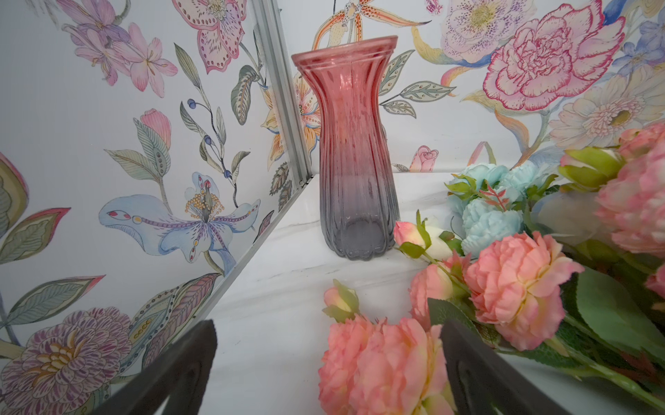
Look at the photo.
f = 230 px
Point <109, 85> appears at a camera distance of 23.4 cm.
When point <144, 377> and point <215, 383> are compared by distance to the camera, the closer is point <144, 377>.
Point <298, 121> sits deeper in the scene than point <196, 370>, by 44.2 cm.
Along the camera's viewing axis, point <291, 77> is 48.7 cm out.
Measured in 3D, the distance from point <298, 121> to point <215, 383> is 45.5 cm.
